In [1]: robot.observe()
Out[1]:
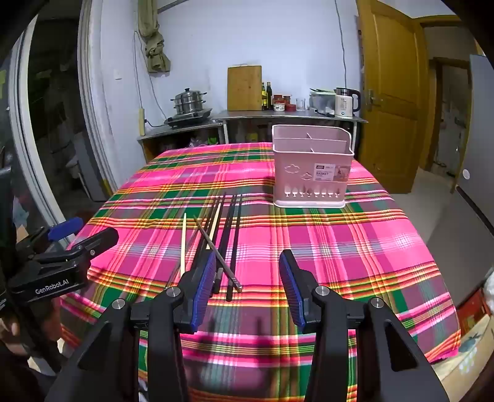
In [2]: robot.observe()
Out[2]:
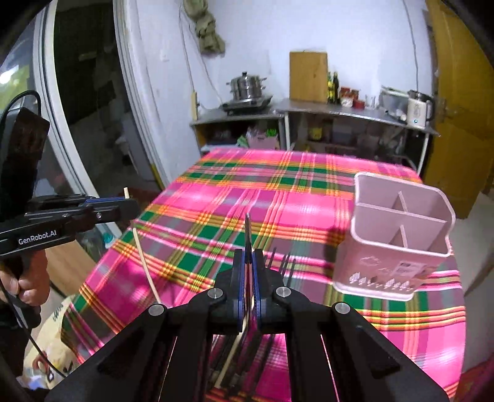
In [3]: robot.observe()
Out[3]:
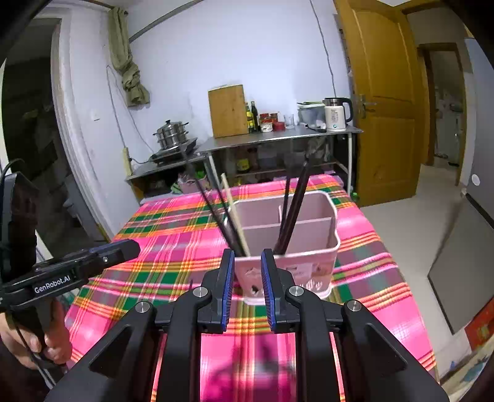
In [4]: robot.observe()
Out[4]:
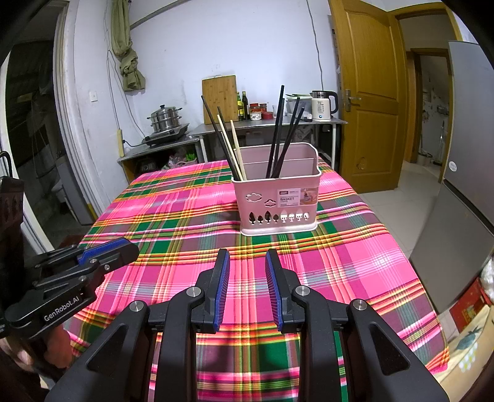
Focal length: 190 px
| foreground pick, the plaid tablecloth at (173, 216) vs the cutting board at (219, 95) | The plaid tablecloth. |
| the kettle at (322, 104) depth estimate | 45.3 inches. |
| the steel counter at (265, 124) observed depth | 51.3 inches. |
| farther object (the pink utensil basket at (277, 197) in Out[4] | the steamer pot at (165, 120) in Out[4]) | The steamer pot. |
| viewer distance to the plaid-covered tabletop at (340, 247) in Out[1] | 10.5 inches. |
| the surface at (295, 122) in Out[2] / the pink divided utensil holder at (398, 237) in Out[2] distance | 54.9 inches. |
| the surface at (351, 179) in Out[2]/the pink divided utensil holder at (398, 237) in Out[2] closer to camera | The pink divided utensil holder at (398, 237) in Out[2]. |
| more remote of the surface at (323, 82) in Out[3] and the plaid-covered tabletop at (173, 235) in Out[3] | The surface at (323, 82) in Out[3]. |
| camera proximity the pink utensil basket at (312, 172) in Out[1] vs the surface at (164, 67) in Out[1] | The pink utensil basket at (312, 172) in Out[1]. |
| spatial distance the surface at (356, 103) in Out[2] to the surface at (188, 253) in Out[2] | 58.5 inches. |
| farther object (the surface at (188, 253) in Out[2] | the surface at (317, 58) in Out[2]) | The surface at (317, 58) in Out[2]. |
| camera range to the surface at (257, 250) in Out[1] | 11.1 inches. |
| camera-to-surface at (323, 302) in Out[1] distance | 2.8 inches. |
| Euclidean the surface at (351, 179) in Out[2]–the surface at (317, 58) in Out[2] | 50.4 inches. |
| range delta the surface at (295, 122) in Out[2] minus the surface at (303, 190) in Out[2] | 36.9 inches. |
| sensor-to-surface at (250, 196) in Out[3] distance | 24.0 inches. |
